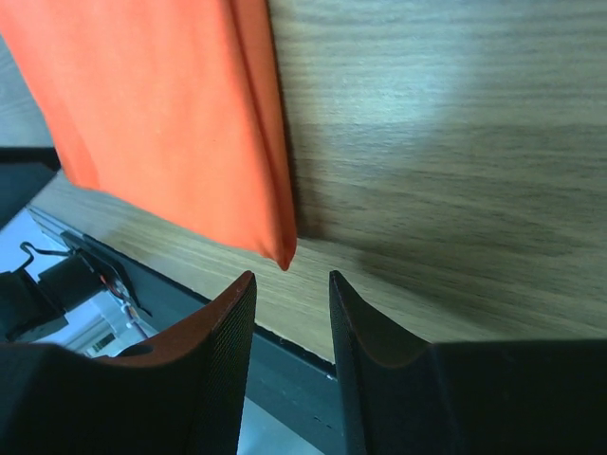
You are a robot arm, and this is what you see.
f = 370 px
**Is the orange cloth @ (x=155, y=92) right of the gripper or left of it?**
Pretty sure it's left.

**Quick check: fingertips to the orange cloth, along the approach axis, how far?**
Roughly 56 millimetres ahead of the tips.

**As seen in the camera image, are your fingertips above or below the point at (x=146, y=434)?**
The fingertips appear above the point at (x=146, y=434) in the camera image.

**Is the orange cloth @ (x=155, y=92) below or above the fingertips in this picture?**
The orange cloth @ (x=155, y=92) appears above the fingertips in the picture.

